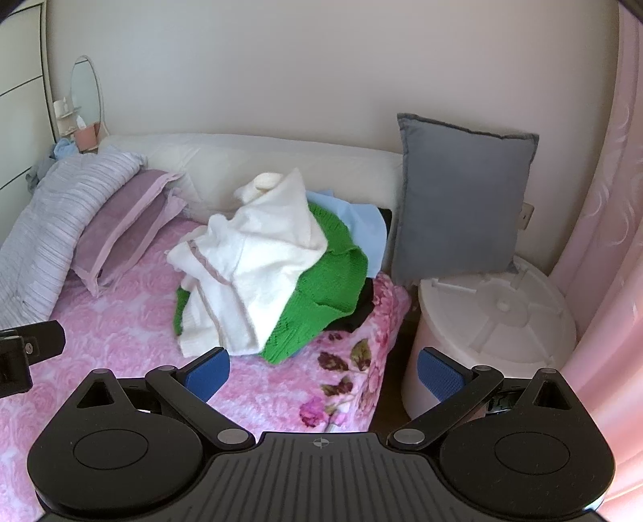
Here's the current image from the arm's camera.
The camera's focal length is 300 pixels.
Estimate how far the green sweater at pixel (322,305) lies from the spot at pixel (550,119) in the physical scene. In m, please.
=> 0.860 m
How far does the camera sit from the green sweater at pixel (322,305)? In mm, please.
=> 587 mm
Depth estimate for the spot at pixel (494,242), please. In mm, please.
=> 744 mm
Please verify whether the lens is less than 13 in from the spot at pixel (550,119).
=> no
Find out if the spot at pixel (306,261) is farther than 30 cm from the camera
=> yes
